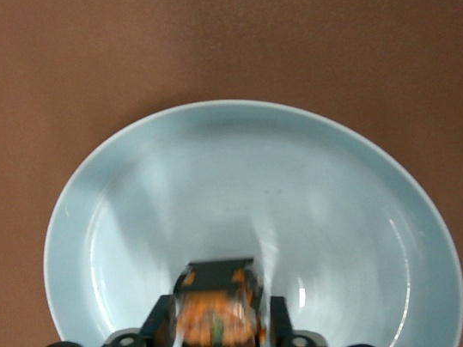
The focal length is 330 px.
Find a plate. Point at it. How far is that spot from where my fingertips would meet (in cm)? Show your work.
Where the fingertips would meet: at (221, 325), depth ≈ 16.4 cm
Plate: at (275, 183), depth ≈ 14.3 cm
Forward = object depth - fingertip depth = 14.3 - 16.4 = -2.1 cm
Right of the fingertips ≈ 2.4 cm
Down from the fingertips ≈ -6.9 cm
Distance = √(forward² + right² + down²) = √((-2.1)² + 2.4² + (-6.9)²) = 7.6 cm
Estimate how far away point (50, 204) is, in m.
0.170
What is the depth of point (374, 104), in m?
0.133
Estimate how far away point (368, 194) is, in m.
0.135
